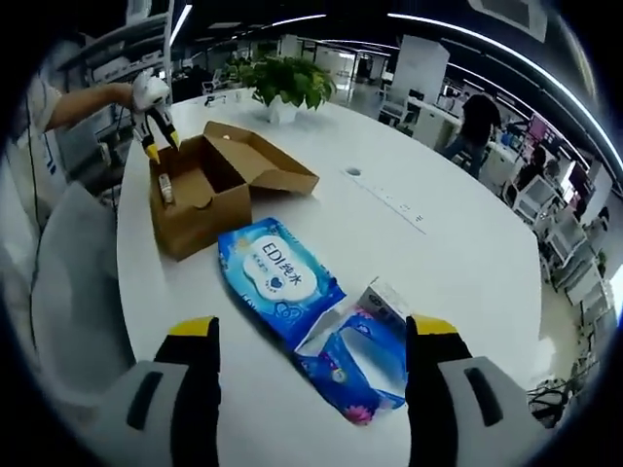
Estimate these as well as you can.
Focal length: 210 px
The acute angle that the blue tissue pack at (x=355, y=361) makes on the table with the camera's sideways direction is 50 deg.
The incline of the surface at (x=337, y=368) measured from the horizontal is 33 deg.
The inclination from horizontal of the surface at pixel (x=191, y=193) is 0 deg.
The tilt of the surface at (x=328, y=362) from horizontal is 32 deg.
